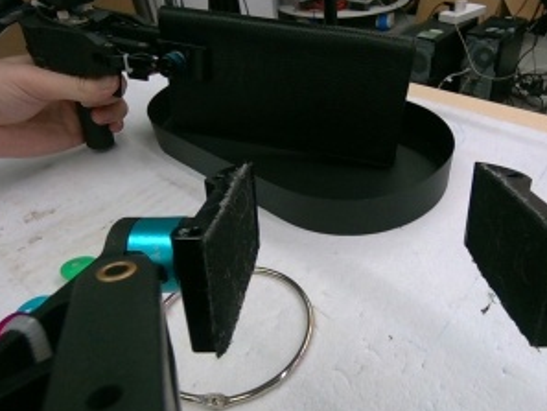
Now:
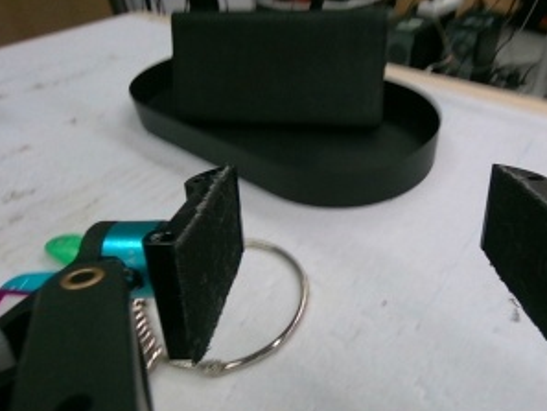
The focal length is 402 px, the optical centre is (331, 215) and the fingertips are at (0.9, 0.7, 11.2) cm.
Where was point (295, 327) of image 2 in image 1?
[300, 360]
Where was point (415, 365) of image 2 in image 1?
[419, 407]
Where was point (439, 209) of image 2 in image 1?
[450, 237]
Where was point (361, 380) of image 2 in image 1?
out of view
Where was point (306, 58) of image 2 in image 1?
[325, 76]
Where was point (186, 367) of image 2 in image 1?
[191, 399]
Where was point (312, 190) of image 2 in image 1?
[321, 216]
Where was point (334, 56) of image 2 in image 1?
[352, 76]
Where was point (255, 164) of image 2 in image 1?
[265, 187]
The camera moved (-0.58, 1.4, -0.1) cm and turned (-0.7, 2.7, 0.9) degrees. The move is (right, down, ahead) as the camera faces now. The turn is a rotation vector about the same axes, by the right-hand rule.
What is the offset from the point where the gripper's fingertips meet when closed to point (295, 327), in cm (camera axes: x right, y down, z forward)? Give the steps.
Match in image 1: (300, 360)
Lens distortion: small
Corrected for the turn = (300, 360) rotated by (0.7, -2.7, -0.9) degrees = (283, 356)
Parallax in y = 356 - 327 = 29 px
Pixels from centre = 356 - 215 = 141 px
Depth = (focal length * move down - pixels from centre * move ahead) / parallax = (402 * 1.4 - 141 * (-0.1)) / 29 = (562.8 - (-14.1)) / 29 = 576.9 / 29 = 19.9 cm
Right of the camera = (x - centre x) * depth / focal length = (295 - 331) * 19.9 / 402 = -1.8 cm
Down from the camera = (y - centre y) * depth / focal length = (327 - 215) * 19.9 / 402 = 5.5 cm
From the fingertips = (right, down, depth) - fingertips = (-1.8, 5.5, 19.9) - (0.9, 0.7, 11.2) = (-2.7, 4.8, 8.7) cm
Between the fingers? no
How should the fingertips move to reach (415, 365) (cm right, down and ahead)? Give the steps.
Match in image 1: (419, 407)
Lens distortion: small
Corrected for the turn = (419, 407) rotated by (0.7, -2.7, -0.9) degrees = (402, 398)
Parallax in y = 398 - 365 = 33 px
Pixels from centre = 398 - 215 = 183 px
Depth = (focal length * move down - pixels from centre * move ahead) / parallax = (402 * 1.4 - 183 * (-0.1)) / 33 = (562.8 - (-18.3)) / 33 = 581.1 / 33 = 17.6 cm
Right of the camera = (x - centre x) * depth / focal length = (415 - 331) * 17.6 / 402 = 3.7 cm
Down from the camera = (y - centre y) * depth / focal length = (365 - 215) * 17.6 / 402 = 6.6 cm
From the fingertips = (right, down, depth) - fingertips = (3.7, 6.6, 17.6) - (0.9, 0.7, 11.2) = (2.8, 5.9, 6.4) cm
Between the fingers? no
